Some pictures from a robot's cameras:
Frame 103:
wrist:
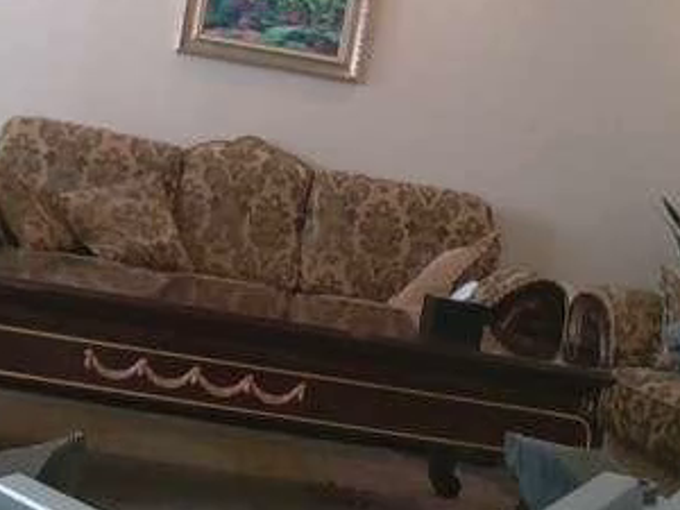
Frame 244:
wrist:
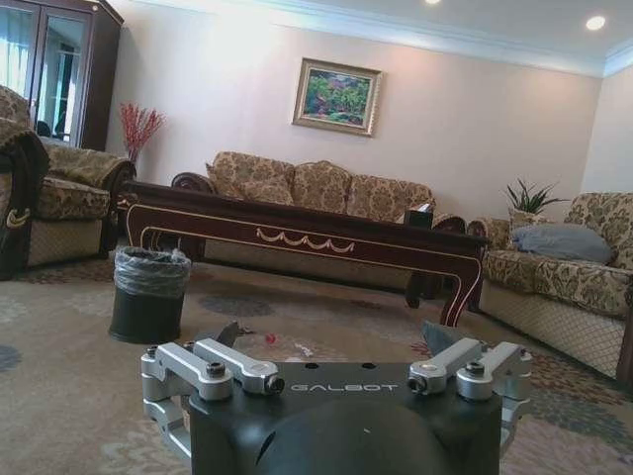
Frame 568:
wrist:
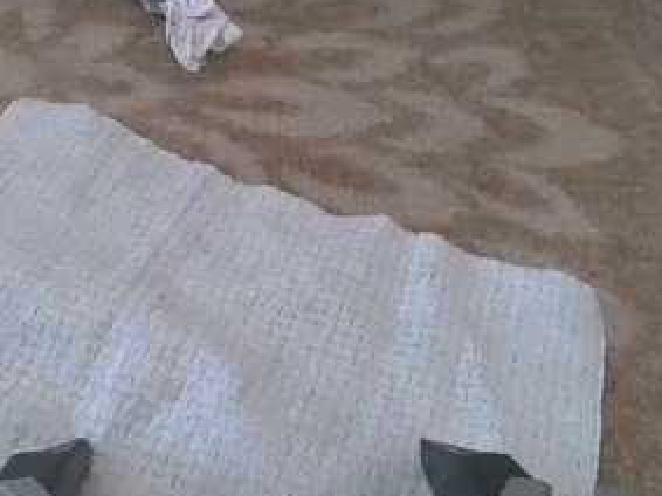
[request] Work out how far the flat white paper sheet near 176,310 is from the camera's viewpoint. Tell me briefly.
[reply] Somewhere near 25 cm.
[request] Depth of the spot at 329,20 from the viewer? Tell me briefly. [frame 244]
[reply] 376 cm, roughly.
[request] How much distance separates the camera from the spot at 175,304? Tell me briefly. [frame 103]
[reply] 175 cm.
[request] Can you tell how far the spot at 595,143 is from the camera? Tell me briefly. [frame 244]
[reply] About 377 cm from the camera.
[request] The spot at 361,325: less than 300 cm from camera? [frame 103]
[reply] Yes
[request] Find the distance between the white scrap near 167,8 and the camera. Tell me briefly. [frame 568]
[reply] It's 35 cm away.
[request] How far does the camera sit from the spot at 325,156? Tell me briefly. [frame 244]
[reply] Roughly 385 cm.
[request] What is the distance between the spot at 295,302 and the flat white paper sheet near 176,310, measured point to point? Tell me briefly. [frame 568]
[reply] Roughly 3 cm in a straight line.
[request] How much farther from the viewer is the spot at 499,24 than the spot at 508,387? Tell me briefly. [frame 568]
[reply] Approximately 16 cm.
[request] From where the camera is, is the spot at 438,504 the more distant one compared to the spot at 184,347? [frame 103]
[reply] Yes
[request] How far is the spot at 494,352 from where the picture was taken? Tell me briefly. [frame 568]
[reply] Approximately 27 cm.
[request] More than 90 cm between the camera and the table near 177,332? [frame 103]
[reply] Yes
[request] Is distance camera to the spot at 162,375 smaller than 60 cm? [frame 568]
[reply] Yes
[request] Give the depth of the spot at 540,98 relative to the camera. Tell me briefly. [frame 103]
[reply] About 400 cm from the camera.
